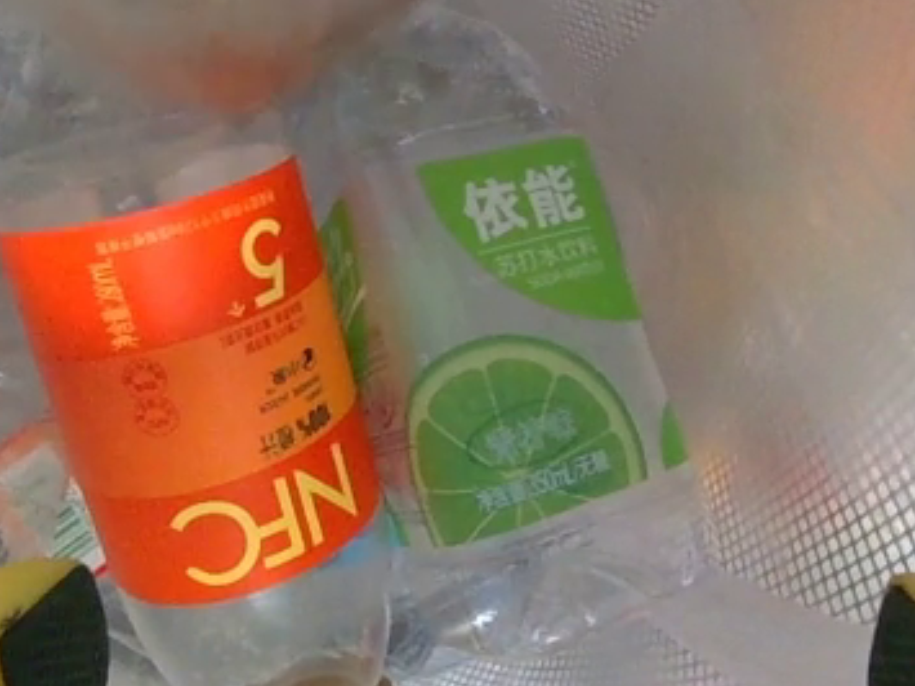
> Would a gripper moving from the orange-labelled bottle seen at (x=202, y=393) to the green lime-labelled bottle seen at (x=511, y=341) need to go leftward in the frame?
no
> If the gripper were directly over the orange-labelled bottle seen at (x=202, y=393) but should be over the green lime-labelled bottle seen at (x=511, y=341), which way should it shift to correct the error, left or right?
right
